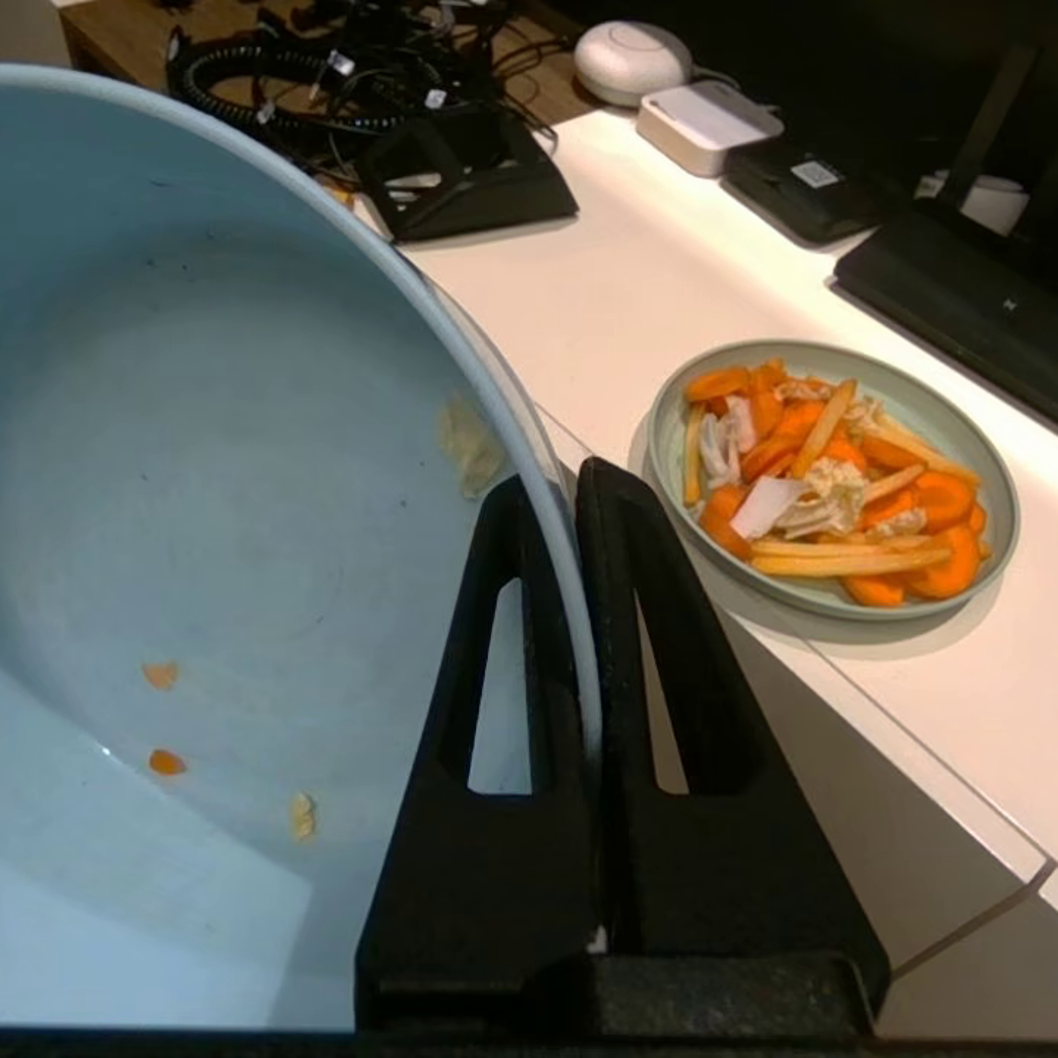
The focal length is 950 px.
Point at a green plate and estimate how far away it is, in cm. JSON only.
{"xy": [922, 409], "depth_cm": 54.7}
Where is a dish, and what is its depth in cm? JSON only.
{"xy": [889, 545], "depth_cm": 47.1}
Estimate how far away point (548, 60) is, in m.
0.82
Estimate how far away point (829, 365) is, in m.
0.56
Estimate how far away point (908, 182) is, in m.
0.70
